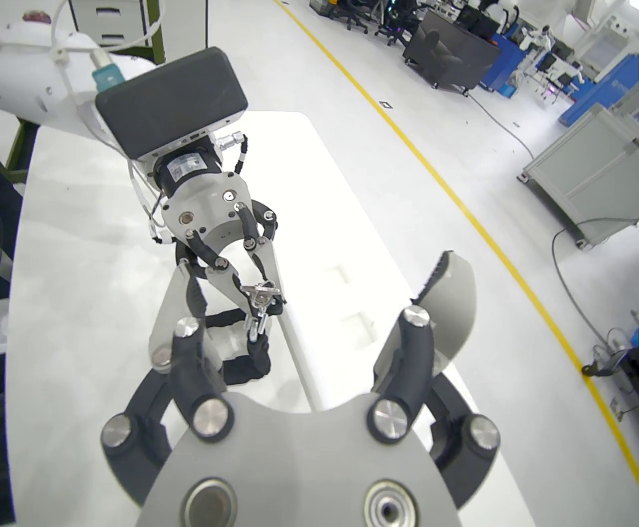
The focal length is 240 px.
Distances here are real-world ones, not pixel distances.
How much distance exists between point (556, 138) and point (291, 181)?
581.5 cm

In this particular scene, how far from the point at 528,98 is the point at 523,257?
5821 mm

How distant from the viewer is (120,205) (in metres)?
0.393

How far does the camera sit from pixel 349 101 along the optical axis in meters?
2.126

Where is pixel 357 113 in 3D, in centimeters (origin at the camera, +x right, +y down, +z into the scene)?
(41.3, -126.5, 206.2)

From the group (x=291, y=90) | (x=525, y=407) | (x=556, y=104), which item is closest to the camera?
(x=525, y=407)

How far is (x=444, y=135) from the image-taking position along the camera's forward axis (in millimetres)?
2352

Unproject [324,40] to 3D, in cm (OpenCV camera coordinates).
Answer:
(17.0, -265.7, 278.9)

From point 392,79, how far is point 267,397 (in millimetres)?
3517

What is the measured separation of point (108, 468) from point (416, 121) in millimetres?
2912

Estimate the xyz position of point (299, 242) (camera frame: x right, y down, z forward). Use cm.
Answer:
(-2.1, -2.5, 42.4)

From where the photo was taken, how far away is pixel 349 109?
6.736ft

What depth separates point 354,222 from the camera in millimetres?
491

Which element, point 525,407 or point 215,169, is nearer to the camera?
point 215,169

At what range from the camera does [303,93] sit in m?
1.972

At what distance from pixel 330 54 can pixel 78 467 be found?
349.0 centimetres

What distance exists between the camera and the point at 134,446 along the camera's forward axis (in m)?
0.061

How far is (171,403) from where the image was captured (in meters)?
0.282

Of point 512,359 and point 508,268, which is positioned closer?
point 512,359

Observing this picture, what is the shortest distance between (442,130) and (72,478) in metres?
3.128

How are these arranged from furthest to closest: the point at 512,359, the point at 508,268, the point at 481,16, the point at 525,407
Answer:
the point at 481,16, the point at 508,268, the point at 512,359, the point at 525,407

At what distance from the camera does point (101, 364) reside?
284 millimetres

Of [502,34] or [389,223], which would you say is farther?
[502,34]
